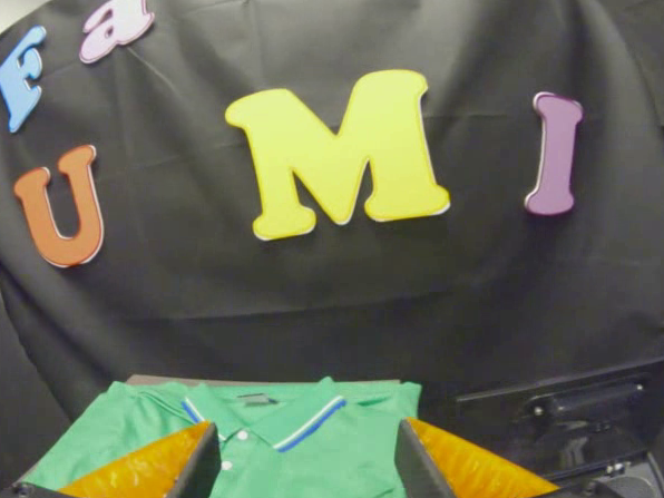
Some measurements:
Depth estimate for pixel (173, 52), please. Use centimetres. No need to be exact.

58cm

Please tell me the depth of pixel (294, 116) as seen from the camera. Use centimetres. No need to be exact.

61cm

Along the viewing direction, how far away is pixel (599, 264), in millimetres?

666mm

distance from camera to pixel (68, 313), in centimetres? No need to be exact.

76cm

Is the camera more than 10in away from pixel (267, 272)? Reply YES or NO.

YES

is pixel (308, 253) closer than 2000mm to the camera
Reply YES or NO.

YES

